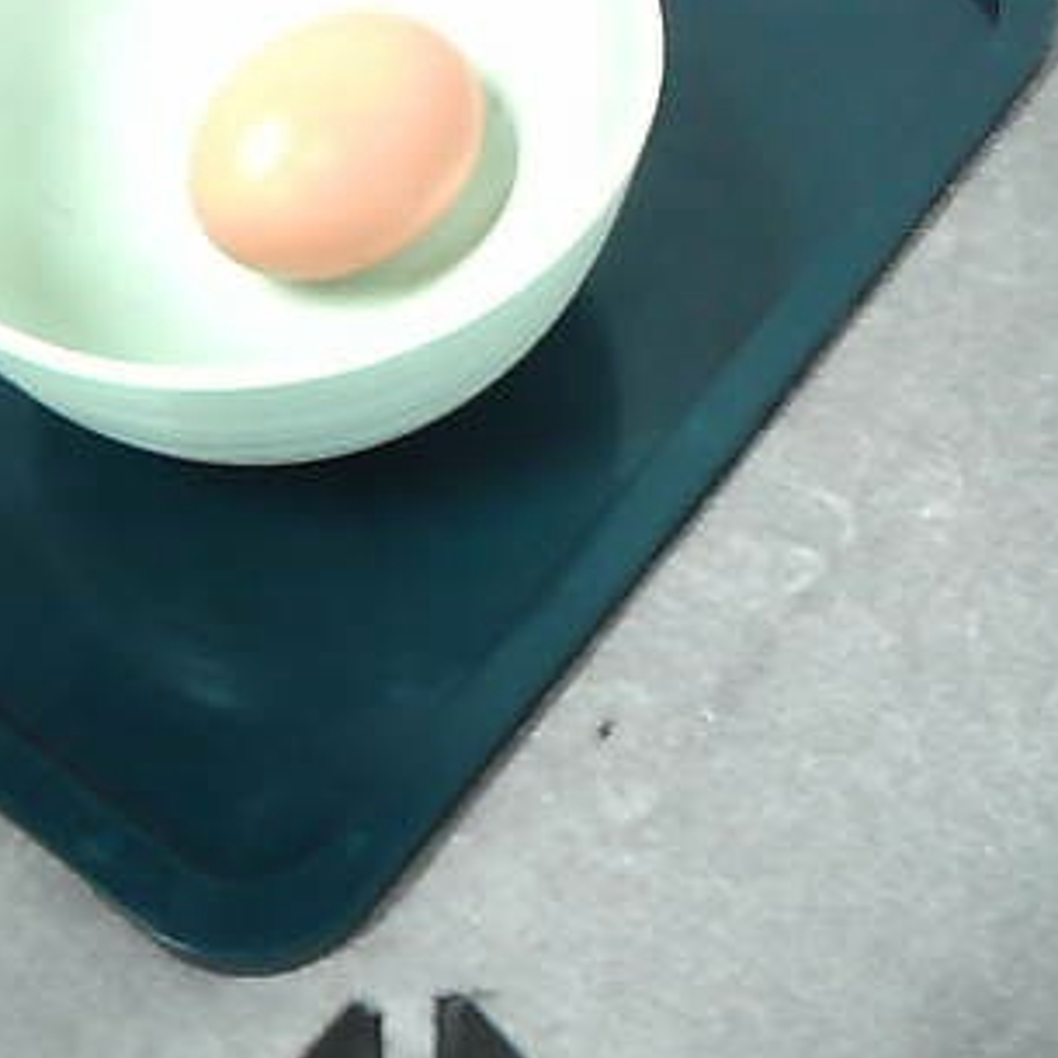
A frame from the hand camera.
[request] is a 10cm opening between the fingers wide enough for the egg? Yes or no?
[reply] Yes.
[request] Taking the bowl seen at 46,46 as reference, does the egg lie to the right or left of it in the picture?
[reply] Right.
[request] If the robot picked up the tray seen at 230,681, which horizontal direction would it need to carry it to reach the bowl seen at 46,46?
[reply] Left.
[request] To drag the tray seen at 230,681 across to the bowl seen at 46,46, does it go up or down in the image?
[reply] Up.
